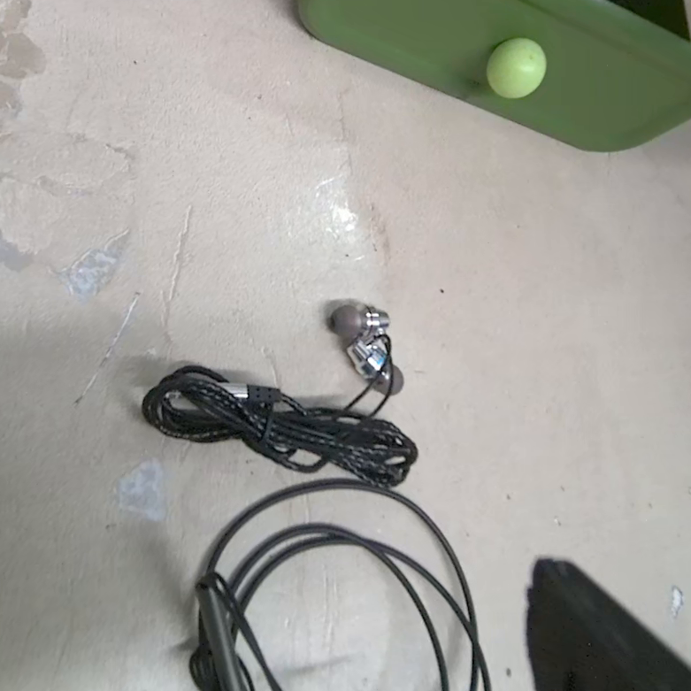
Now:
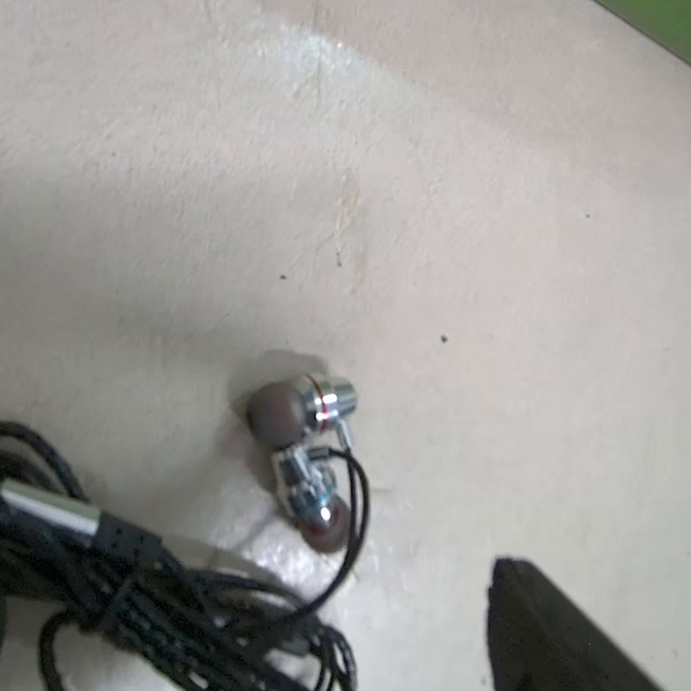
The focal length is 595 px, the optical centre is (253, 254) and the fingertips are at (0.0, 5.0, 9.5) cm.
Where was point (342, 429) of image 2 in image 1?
[389, 333]
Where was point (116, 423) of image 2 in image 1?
[274, 322]
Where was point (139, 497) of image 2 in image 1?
[287, 360]
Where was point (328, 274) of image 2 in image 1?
[370, 254]
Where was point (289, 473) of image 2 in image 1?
[357, 355]
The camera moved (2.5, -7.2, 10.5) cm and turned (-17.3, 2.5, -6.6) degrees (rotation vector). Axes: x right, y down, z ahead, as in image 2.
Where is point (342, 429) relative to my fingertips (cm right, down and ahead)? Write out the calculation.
Same point in image 1: (389, 333)
Lens distortion: small
Corrected for the turn = (389, 333) rotated by (17.3, -2.5, 6.6) degrees = (363, 166)
Parallax in y = 166 - 429 = -263 px
Pixels from centre = 166 - 254 = -88 px
Depth = (focal length · move down - pixels from centre · move ahead) / parallax = (595 · (-7.2) - (-88) · 10.5) / (-263) = (-4284 - (-924)) / (-263) = -3360 / (-263) = 12.8 cm
Right of the camera ≈ 1.9 cm
Down from the camera ≈ 3.5 cm
Offset = (right, down, depth) - fingertips = (1.9, 3.5, 12.8) - (0.0, 5.0, 9.5) = (1.9, -1.5, 3.3) cm
Between the fingers? no
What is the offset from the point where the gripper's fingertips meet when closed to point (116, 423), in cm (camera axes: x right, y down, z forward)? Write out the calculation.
Same point in image 1: (274, 322)
Lens distortion: small
Corrected for the turn = (274, 322) rotated by (17.3, -2.5, 6.6) degrees = (250, 142)
Parallax in y = 142 - 423 = -281 px
Pixels from centre = 142 - 254 = -112 px
Depth = (focal length · move down - pixels from centre · move ahead) / parallax = (595 · (-7.2) - (-112) · 10.5) / (-281) = (-4284 - (-1176)) / (-281) = -3108 / (-281) = 11.1 cm
Right of the camera ≈ -2.5 cm
Down from the camera ≈ 2.9 cm
Offset = (right, down, depth) - fingertips = (-2.5, 2.9, 11.1) - (0.0, 5.0, 9.5) = (-2.5, -2.1, 1.6) cm
Between the fingers? no
